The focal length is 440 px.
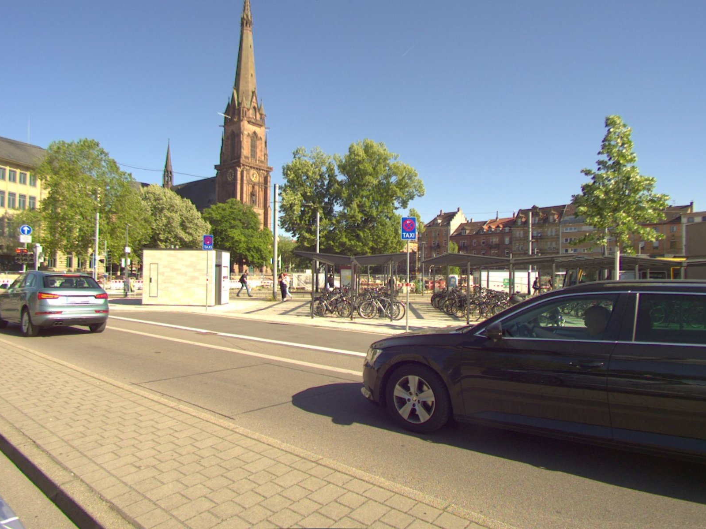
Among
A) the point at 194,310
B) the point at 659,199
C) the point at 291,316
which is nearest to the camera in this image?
the point at 659,199

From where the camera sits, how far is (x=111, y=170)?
62.4 m

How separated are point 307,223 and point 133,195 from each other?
26.5m

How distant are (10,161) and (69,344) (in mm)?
79355

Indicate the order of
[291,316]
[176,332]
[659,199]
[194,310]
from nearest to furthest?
[659,199] → [176,332] → [291,316] → [194,310]

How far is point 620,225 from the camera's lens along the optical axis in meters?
11.1

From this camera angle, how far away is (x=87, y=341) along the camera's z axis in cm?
971

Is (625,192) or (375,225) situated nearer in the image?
(625,192)

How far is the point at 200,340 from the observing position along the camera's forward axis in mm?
10764

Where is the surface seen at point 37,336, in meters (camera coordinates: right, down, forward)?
(-7.31, 1.62, 9.70)

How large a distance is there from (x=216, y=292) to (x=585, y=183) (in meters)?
17.4

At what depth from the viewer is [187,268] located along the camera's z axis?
2165cm

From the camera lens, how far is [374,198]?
195 feet

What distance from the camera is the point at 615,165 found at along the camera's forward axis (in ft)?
39.7

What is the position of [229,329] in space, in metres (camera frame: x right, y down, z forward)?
(-3.74, 1.91, 13.05)

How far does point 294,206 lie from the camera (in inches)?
2329

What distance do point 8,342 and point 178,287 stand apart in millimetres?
12657

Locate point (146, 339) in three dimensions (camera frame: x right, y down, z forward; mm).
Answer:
(-5131, 1799, 10588)

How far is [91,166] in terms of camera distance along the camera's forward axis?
59.9 metres

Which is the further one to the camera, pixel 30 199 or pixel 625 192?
pixel 30 199

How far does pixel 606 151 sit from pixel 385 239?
46.5m

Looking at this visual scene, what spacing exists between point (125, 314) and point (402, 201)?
48945 mm

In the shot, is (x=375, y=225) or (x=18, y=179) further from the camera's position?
(x=18, y=179)
